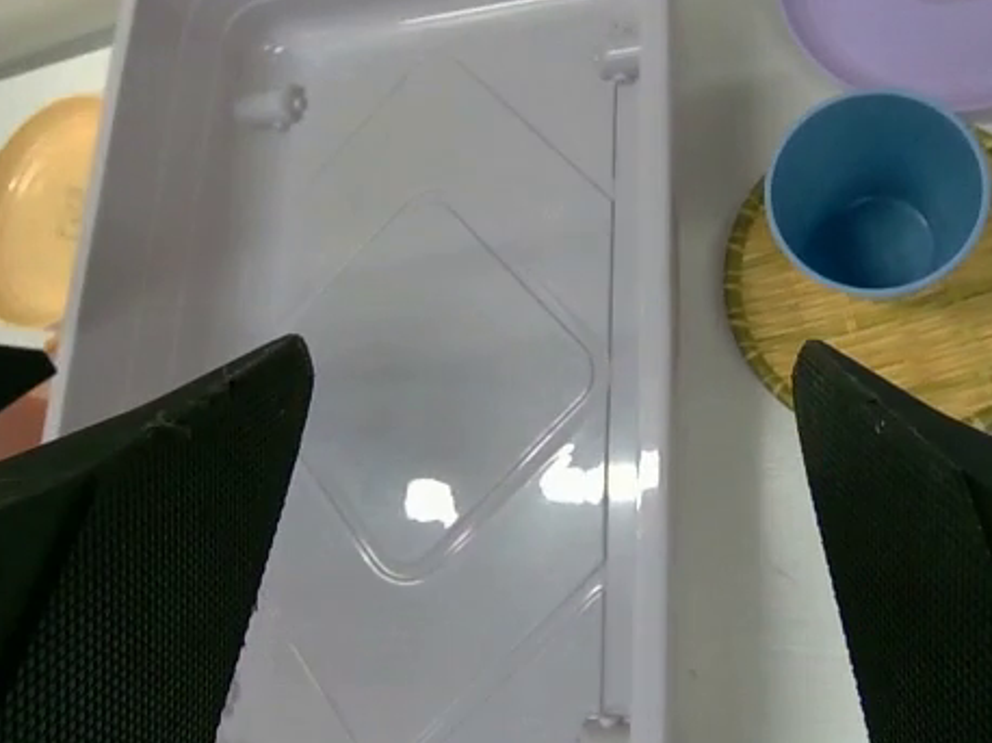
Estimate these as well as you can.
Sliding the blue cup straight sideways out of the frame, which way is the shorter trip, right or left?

Right.

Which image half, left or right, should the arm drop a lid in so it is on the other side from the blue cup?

Left.

